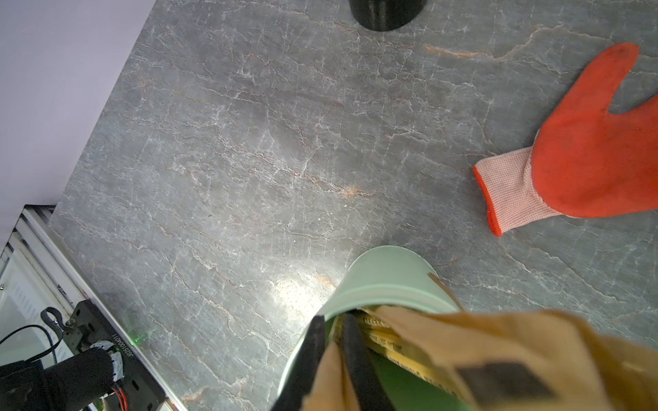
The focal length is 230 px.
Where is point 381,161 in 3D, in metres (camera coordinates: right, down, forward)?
(0.056, -0.040, 0.253)

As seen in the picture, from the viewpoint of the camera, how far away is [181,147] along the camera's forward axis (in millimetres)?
327

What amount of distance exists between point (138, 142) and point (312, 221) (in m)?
0.300

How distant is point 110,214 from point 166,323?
0.183m

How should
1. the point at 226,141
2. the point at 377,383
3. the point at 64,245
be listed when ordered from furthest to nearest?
the point at 64,245 > the point at 226,141 > the point at 377,383

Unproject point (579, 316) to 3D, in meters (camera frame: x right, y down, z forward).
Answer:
(0.218, 0.096, 0.202)

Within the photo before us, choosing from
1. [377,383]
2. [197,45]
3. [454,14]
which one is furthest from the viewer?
[197,45]

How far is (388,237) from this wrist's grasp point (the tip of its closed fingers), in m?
0.164

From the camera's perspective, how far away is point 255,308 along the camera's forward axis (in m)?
0.284

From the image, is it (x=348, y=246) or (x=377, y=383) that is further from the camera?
(x=348, y=246)

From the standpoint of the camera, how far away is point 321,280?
264mm

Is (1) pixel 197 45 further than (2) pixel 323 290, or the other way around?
(1) pixel 197 45

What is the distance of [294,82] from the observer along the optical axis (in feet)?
0.936

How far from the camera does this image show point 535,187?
0.209 metres

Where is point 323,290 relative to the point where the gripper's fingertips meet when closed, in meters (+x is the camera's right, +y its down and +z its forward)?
(-0.009, 0.046, 0.167)

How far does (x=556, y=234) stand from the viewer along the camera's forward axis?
210mm

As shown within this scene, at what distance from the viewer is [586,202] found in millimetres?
196

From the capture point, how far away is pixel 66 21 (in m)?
0.313

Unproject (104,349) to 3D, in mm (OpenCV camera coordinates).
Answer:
(-318, 197, 324)

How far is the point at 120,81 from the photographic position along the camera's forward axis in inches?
14.44

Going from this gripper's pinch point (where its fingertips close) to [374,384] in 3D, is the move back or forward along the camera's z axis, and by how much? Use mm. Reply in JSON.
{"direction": "back", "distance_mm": 32}

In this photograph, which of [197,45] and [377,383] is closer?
[377,383]

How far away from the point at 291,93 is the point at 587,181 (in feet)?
0.992

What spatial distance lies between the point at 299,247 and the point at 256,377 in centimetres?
15.8

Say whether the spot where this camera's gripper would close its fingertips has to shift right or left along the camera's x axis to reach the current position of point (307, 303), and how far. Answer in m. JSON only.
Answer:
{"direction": "left", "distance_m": 0.027}

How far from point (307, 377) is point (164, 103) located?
1.327ft
